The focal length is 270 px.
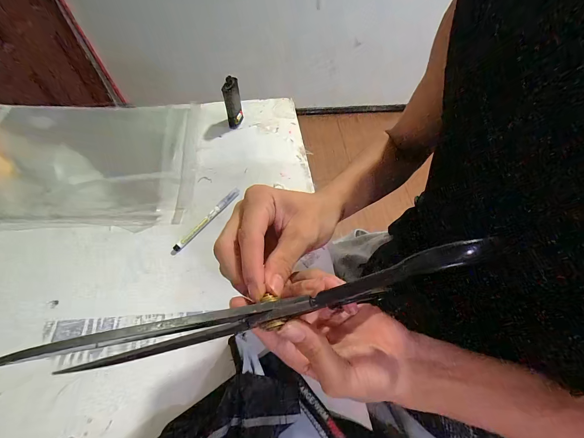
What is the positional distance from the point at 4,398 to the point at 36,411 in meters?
0.042

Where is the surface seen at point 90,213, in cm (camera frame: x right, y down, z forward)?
(-32.4, -0.9, 44.1)

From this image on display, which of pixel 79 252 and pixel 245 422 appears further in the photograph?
pixel 79 252

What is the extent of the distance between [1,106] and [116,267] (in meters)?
0.467

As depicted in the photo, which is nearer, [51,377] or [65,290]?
[51,377]

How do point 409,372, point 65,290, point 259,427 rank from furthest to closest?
point 65,290 > point 259,427 > point 409,372

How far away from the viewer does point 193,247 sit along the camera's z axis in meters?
0.415

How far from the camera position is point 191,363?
341 mm

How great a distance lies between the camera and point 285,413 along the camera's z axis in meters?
0.282

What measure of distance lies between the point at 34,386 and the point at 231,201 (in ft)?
1.086

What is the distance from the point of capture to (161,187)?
1.580 ft

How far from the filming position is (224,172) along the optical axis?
0.496 meters

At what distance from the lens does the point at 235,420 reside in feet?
0.939

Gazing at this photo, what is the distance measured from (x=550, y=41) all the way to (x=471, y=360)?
0.281 metres

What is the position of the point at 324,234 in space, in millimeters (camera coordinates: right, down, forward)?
(26, 12, 222)

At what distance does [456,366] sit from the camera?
0.220m

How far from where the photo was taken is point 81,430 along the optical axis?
305 millimetres

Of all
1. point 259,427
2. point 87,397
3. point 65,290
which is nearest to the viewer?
point 259,427

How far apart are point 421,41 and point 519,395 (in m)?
0.390

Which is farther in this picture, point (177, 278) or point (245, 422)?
point (177, 278)

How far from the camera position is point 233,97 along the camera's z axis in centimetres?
51.1

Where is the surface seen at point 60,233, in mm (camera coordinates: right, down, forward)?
(-357, 22, 423)

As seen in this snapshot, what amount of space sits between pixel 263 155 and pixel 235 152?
5.6cm
